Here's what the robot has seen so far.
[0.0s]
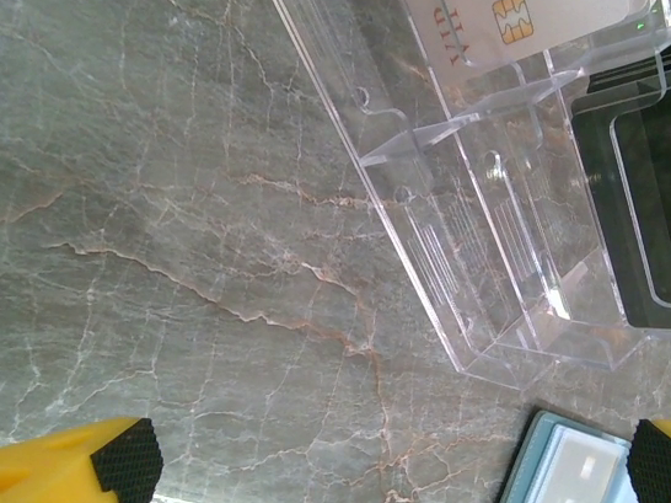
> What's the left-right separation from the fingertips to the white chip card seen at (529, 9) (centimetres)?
right: 3.5 centimetres
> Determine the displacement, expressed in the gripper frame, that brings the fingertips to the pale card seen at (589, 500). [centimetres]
right: 10.3 centimetres; down: 14.8 centimetres; forward: 10.4 centimetres
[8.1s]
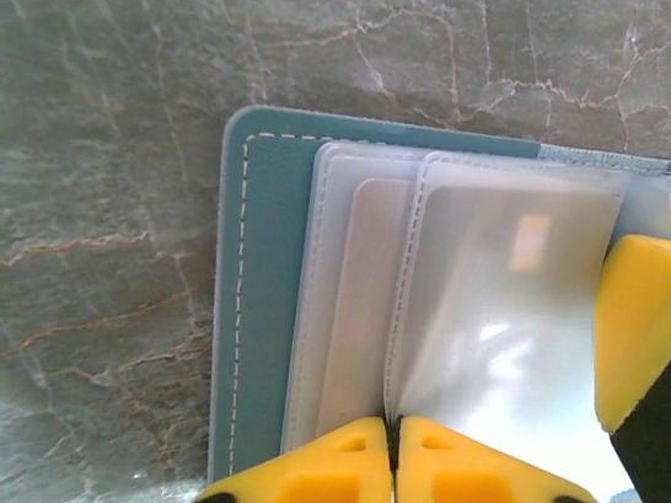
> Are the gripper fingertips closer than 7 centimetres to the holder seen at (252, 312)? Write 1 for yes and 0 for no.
1
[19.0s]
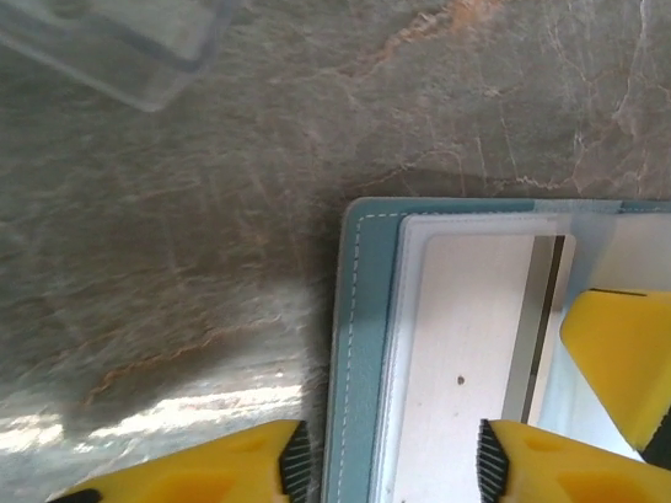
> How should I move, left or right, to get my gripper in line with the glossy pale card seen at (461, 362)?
right
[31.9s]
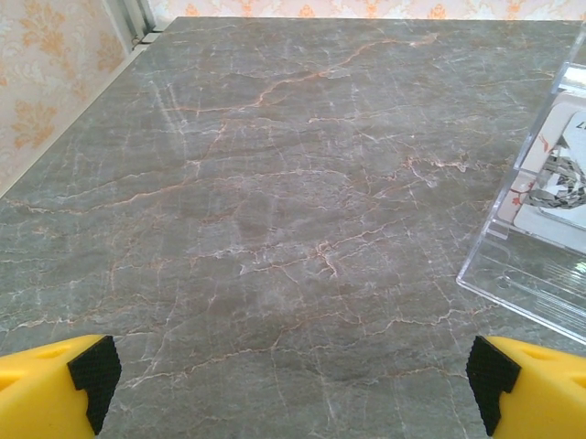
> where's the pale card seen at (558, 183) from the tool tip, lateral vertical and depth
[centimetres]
right: 11.1 centimetres; up: 2.1 centimetres; forward: 7.4 centimetres
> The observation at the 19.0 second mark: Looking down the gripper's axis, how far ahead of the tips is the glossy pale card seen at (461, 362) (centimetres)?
3.4 centimetres
